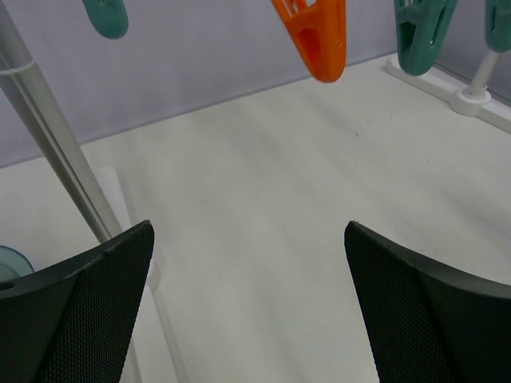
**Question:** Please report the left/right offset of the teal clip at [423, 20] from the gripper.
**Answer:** 8.4 cm right

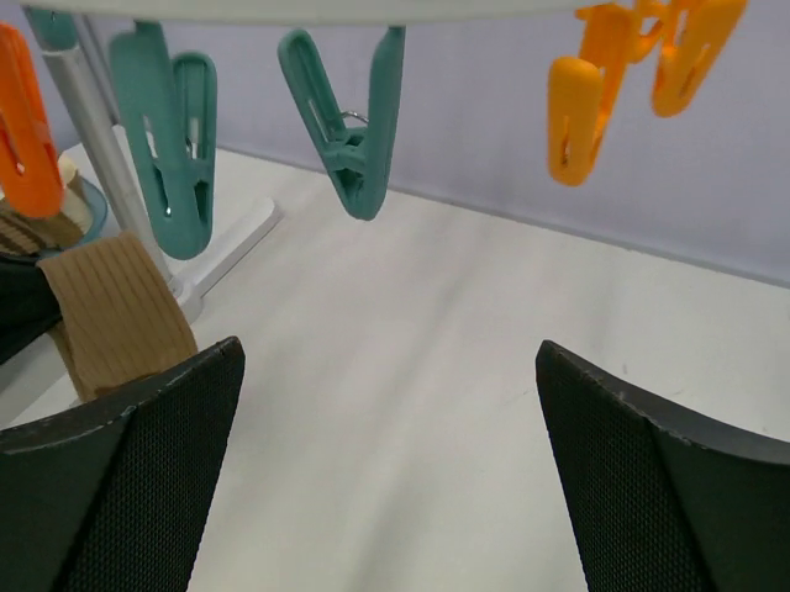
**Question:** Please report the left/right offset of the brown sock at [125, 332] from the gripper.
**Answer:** 15.2 cm left

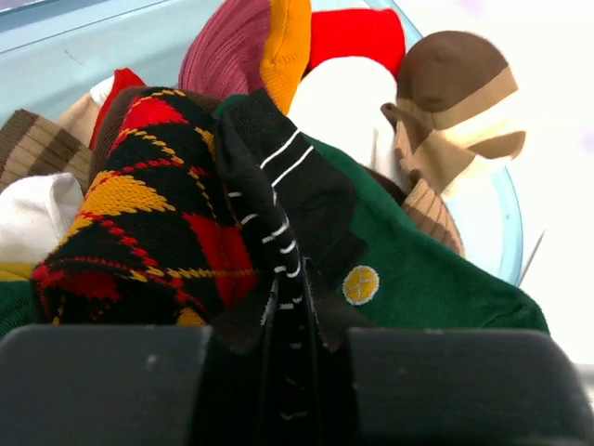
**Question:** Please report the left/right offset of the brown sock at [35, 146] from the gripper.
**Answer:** 10.8 cm left

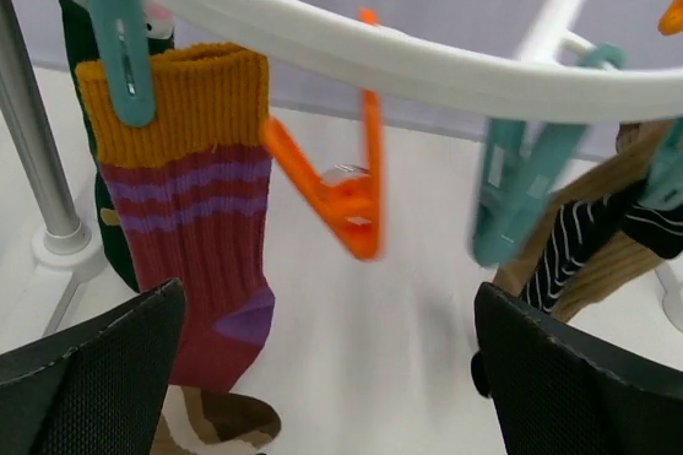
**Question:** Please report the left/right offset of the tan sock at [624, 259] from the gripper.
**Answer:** 14.8 cm right

